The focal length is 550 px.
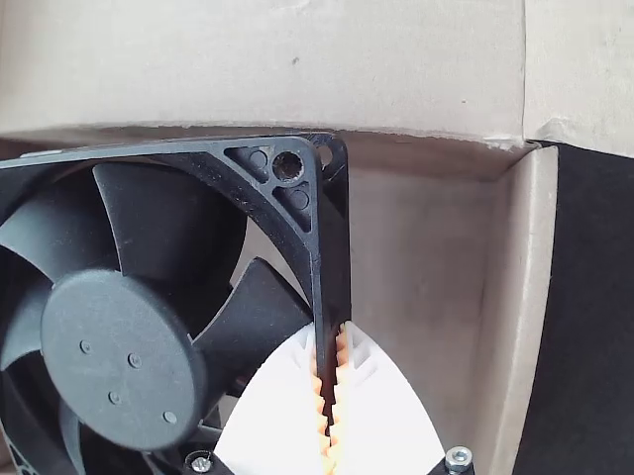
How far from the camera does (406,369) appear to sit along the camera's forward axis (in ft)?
0.676

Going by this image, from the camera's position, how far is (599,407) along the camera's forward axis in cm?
18.8

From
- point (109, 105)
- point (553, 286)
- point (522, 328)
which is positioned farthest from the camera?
point (553, 286)

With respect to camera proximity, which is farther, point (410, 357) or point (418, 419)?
point (410, 357)

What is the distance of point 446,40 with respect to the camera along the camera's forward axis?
11.2cm

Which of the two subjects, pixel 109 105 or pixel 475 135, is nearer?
pixel 475 135

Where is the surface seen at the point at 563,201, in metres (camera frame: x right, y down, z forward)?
(0.092, -0.019, 0.192)

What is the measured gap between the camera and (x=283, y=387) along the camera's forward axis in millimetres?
122

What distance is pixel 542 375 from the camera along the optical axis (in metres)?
0.194

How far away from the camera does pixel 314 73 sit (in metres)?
0.119

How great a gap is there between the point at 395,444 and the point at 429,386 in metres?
0.103

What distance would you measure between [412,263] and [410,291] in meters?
0.011

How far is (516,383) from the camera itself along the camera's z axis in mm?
110

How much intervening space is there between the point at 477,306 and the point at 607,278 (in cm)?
5.6

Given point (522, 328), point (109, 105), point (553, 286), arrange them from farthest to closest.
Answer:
point (553, 286)
point (109, 105)
point (522, 328)

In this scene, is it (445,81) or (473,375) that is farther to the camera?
(473,375)

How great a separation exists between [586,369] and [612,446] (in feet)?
0.133

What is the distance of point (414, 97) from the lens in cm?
11.4

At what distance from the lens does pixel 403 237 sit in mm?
206

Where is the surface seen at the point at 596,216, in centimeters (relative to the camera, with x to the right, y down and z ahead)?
(10.7, -1.3, 18.9)

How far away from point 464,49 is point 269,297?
0.079 m

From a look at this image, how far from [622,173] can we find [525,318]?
0.384 ft

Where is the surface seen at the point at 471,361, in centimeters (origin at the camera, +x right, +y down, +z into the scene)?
(5.6, 4.3, 19.9)
